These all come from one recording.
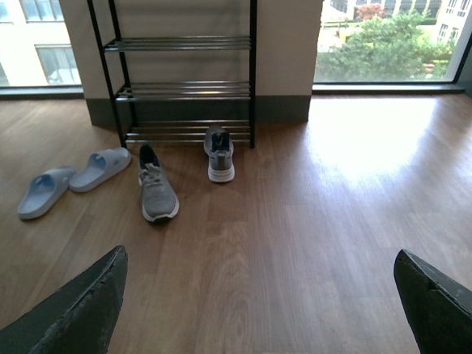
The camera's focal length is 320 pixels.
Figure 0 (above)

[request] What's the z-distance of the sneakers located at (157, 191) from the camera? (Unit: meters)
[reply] 0.943 m
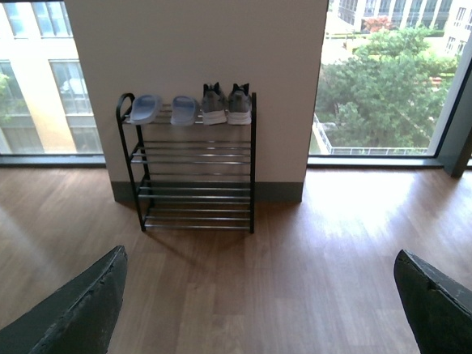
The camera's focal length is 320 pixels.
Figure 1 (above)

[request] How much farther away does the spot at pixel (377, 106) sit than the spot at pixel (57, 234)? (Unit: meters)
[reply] 0.394 m
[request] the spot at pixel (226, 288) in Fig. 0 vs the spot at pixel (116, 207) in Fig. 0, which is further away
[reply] The spot at pixel (116, 207) in Fig. 0
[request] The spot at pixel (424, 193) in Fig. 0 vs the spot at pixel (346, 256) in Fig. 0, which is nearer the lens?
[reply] The spot at pixel (346, 256) in Fig. 0
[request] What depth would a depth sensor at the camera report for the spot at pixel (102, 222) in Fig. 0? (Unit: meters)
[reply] 0.912 m
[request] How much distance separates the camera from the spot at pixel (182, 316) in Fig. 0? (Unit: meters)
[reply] 0.667 m
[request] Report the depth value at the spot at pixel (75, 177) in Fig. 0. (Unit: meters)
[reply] 1.063 m
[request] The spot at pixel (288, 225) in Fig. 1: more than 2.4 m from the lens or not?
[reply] No
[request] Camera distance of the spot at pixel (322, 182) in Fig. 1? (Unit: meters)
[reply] 1.607 m
